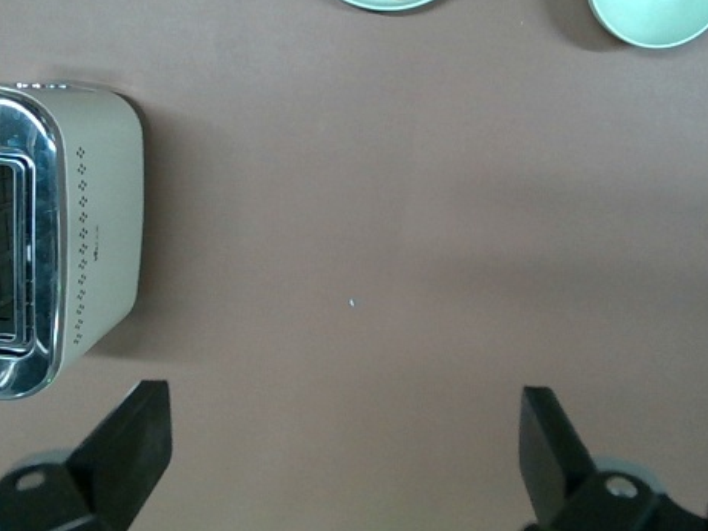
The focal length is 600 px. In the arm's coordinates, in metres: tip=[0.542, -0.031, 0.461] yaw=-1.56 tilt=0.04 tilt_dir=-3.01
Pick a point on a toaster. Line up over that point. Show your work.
Toaster: at (36, 163)
Where the gripper would land: (371, 197)
Error right in the picture ~ -0.246 m
Error up in the picture ~ 0.053 m
Picture right, in the arm's axes = (cos(yaw), sin(yaw)) = (cos(-1.56), sin(-1.56)) = (0.011, -1.000)
Picture up, in the arm's axes = (-sin(yaw), cos(yaw)) = (1.000, 0.011)
Move = error right * picture right + error up * picture up = -0.246 * (0.011, -1.000) + 0.053 * (1.000, 0.011) = (0.050, 0.247) m
New position = tip + move = (0.542, -0.031) + (0.050, 0.247) = (0.592, 0.216) m
Length of the move = sqrt(0.050**2 + 0.247**2) = 0.252 m
Lined up before the move (within 0.02 m)? 0.252 >= 0.02, so no
